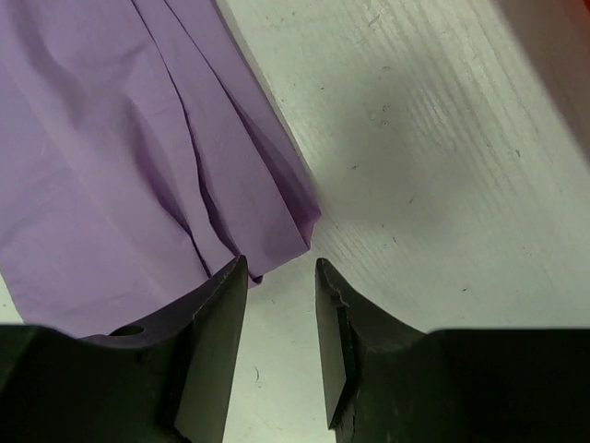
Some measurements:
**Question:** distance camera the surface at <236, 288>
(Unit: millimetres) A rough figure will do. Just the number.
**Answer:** 123

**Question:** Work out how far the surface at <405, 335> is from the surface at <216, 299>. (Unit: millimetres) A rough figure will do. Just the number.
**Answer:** 51

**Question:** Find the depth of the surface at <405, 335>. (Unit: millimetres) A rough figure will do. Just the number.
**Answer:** 73

